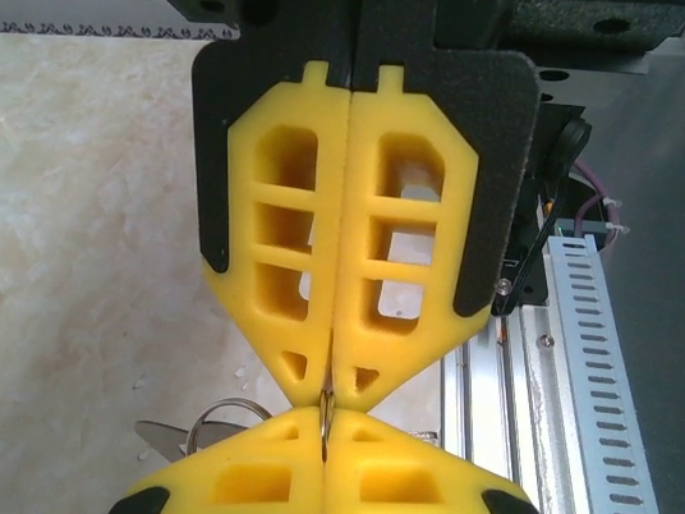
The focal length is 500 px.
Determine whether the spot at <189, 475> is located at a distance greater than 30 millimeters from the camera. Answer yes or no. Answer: Yes.
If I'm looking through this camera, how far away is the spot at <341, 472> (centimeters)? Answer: I'd say 6.9 centimeters.
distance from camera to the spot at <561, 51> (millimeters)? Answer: The depth is 104 millimeters.
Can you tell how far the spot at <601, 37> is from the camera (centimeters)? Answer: Close to 9.7 centimeters.
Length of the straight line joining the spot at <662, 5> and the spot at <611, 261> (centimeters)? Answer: Close to 37.5 centimeters.
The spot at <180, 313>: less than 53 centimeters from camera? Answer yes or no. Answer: Yes.
